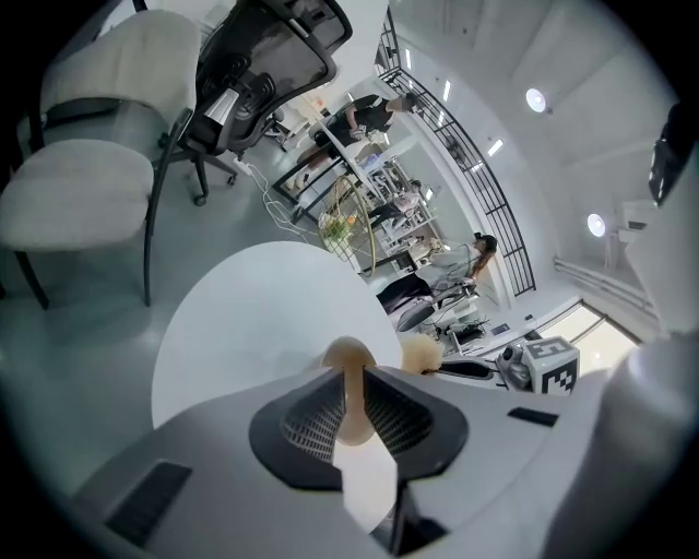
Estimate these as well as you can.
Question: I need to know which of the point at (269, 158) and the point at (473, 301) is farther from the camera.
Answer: The point at (473, 301).

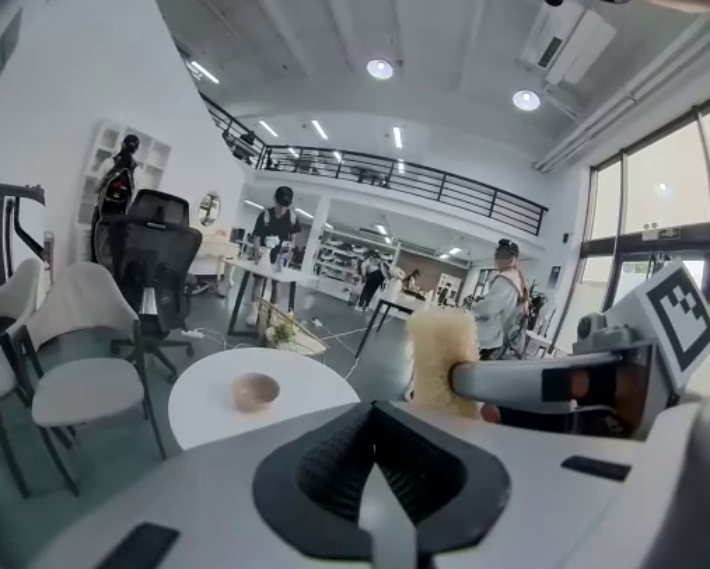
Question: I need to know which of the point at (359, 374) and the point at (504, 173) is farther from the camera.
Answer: The point at (504, 173).

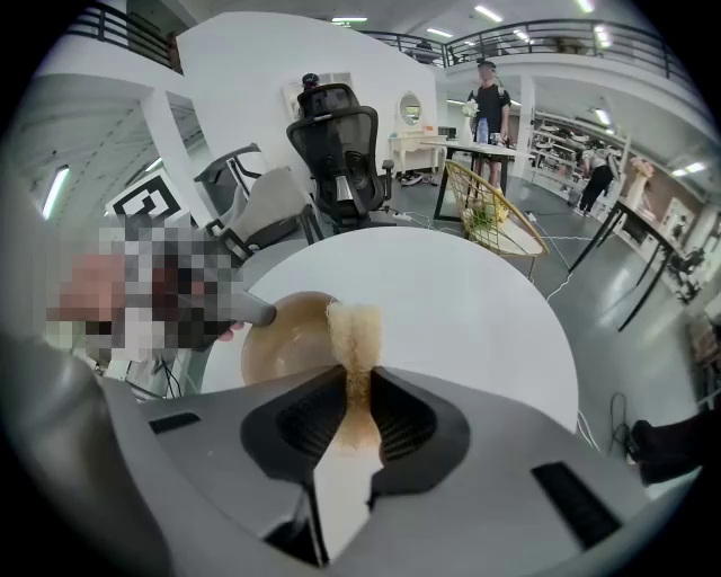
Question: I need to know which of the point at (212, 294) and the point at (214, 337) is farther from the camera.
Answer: The point at (214, 337).

